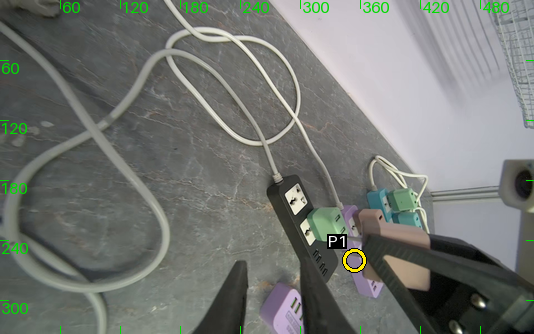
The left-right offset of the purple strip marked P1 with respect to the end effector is 16 cm to the right.
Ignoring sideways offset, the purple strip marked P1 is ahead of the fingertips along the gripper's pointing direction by 18 cm.
